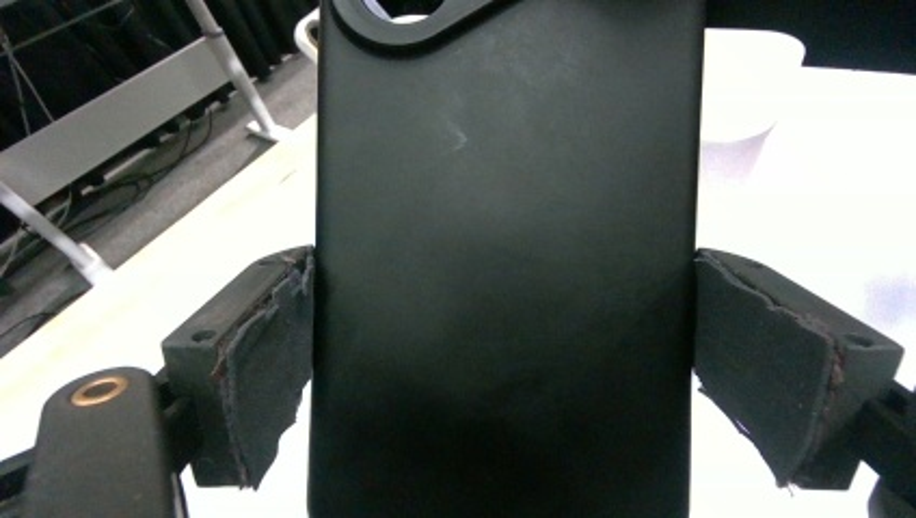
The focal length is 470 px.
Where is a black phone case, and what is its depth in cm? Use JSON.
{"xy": [510, 108], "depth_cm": 9.1}
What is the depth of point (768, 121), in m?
0.194
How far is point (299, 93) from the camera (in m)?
2.002
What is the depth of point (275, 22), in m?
2.143
